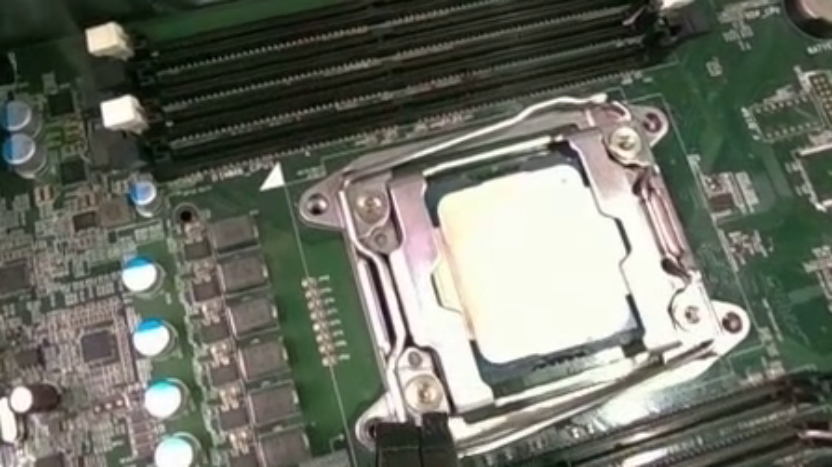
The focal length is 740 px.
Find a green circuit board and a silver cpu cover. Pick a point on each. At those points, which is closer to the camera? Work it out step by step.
Green circuit board: at (803, 134), depth ≈ 20.6 cm
Silver cpu cover: at (520, 255), depth ≈ 18.0 cm
Comparison: 18.0 < 20.6
Answer: silver cpu cover
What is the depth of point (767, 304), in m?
0.19
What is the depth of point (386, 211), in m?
0.18
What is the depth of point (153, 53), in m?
0.19
